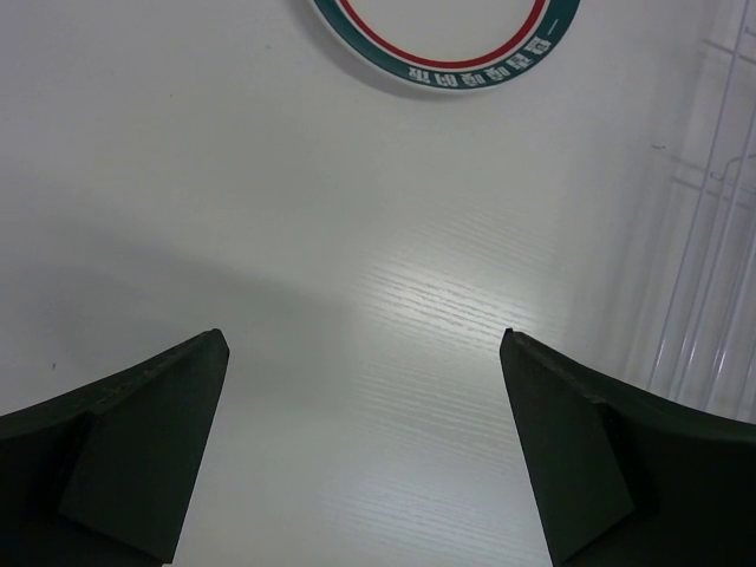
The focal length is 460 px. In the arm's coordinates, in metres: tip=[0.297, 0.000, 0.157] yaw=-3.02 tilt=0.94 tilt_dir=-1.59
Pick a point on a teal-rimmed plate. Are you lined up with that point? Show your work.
Teal-rimmed plate: at (437, 24)
Where the gripper would land if lowered straight down: (326, 326)
Gap right in the image ≈ 0.074 m
Gap up in the image ≈ 0.202 m
Image right, in the arm's axes = (cos(yaw), sin(yaw)) = (cos(-3.02), sin(-3.02)) = (-0.993, -0.121)
Image up, in the arm's axes = (-sin(yaw), cos(yaw)) = (0.121, -0.993)
Move = gap right · image right + gap up · image up = 0.074 · (-0.993, -0.121) + 0.202 · (0.121, -0.993) = (-0.049, -0.210) m
Target = tip + move = (0.297, 0.000) + (-0.049, -0.210) = (0.248, -0.210) m
Distance to move = √((-0.049)² + (-0.210)²) = 0.216 m
Lined up (within 0.02 m)? 0.216 ≥ 0.02, so no
